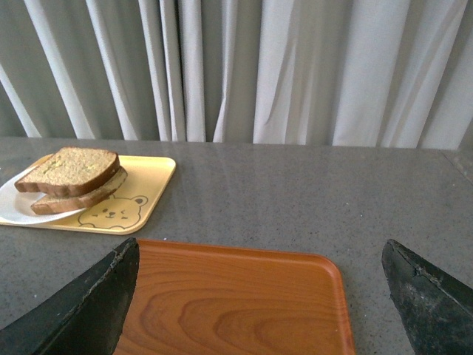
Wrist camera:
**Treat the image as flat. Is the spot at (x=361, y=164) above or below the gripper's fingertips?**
above

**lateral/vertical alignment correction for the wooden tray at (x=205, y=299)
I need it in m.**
0.046 m to the left / 0.233 m down

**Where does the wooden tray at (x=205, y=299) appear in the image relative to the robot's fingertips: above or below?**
below

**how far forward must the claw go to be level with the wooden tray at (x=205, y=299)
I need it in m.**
0.160 m

